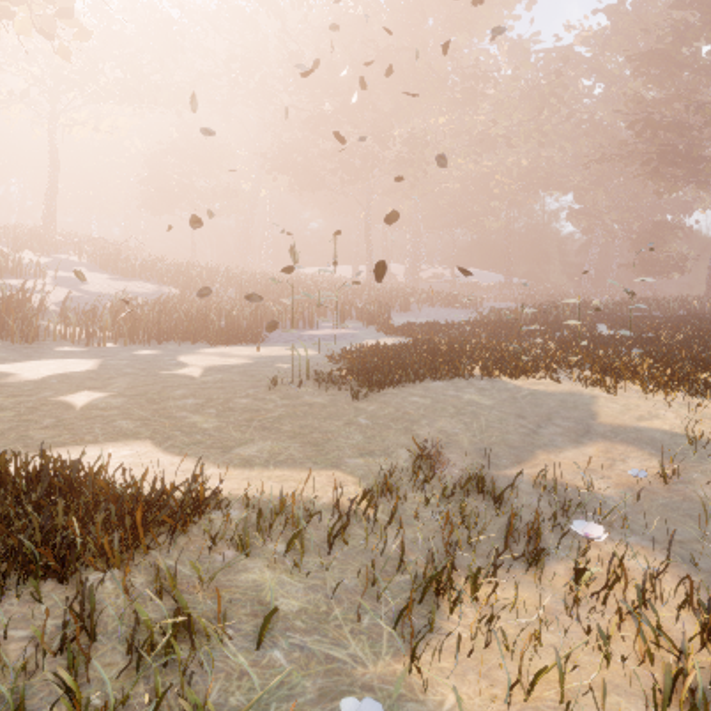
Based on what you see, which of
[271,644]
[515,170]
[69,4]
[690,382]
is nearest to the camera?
[271,644]

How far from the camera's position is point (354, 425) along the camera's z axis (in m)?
8.99

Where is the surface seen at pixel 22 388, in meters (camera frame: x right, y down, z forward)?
(-6.51, 0.60, 11.36)

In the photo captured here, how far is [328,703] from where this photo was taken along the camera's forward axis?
10.6 ft

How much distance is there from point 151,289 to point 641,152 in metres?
39.8

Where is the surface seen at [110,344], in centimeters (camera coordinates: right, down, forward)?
(-790, -44, 1860)

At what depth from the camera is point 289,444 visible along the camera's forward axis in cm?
797

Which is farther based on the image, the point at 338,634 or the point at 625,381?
the point at 625,381

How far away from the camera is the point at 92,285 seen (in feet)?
93.3

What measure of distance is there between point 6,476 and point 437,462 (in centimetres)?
495

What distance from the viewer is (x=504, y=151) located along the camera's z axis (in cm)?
5641

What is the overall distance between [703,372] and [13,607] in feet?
39.8

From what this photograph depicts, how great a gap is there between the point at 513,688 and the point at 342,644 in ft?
3.54

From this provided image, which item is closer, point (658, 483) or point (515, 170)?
point (658, 483)

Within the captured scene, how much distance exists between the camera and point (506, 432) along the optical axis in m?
9.03

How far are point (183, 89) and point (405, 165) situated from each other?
61.0 ft

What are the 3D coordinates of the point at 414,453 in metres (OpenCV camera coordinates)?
(0.78, 1.25, 7.41)

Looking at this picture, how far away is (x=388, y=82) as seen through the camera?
4463 cm

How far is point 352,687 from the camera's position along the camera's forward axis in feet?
11.1

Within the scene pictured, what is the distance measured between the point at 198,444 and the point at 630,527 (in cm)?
543

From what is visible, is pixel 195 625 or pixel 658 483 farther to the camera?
pixel 658 483

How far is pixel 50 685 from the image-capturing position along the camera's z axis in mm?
3194

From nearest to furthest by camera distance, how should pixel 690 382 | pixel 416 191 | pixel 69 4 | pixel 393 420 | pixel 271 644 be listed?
pixel 271 644, pixel 393 420, pixel 690 382, pixel 69 4, pixel 416 191
